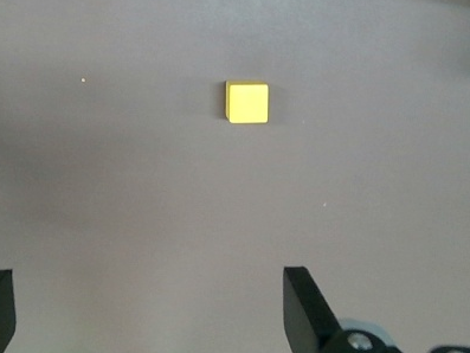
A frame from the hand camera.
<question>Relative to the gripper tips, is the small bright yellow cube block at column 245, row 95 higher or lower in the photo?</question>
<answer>higher</answer>
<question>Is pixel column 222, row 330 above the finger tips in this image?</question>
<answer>no</answer>
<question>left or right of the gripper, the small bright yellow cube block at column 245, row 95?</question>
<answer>right</answer>
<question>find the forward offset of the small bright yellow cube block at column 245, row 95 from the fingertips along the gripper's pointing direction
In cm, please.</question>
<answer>42.6</answer>
